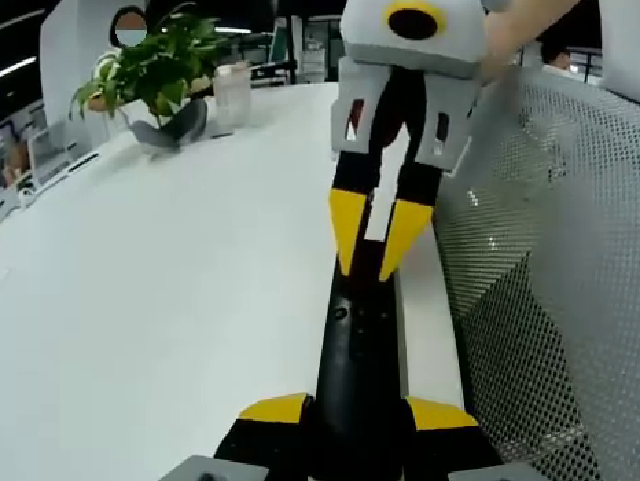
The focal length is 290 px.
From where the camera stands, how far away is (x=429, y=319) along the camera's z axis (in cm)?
15.7

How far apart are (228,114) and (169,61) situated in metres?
0.189

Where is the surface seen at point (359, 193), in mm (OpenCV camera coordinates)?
(21, -25, 152)

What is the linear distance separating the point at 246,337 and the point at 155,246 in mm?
152

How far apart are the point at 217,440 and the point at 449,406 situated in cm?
10.7

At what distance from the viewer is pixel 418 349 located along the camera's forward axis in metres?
0.141

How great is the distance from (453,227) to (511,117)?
0.110 m

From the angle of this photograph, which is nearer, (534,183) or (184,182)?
(534,183)

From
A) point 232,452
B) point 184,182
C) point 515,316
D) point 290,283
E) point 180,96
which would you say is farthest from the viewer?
point 180,96

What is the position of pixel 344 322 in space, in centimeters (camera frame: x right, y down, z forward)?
(1.2, 4.2, 14.4)

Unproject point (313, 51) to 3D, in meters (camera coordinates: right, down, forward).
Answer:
(-0.287, -4.231, 5.541)

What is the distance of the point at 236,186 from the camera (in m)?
0.332

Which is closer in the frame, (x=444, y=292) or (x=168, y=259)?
(x=444, y=292)

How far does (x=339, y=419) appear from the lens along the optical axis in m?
0.096

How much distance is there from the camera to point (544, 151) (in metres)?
0.152

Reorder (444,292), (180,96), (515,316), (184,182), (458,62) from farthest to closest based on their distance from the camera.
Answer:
1. (180,96)
2. (184,182)
3. (444,292)
4. (515,316)
5. (458,62)

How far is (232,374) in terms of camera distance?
0.141m

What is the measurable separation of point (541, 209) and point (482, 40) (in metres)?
0.113

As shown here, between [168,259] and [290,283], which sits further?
[168,259]

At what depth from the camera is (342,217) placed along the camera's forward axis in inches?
6.15

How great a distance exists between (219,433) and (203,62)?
65.7cm

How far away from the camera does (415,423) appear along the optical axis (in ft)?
0.259

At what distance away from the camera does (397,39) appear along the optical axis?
4.77 inches
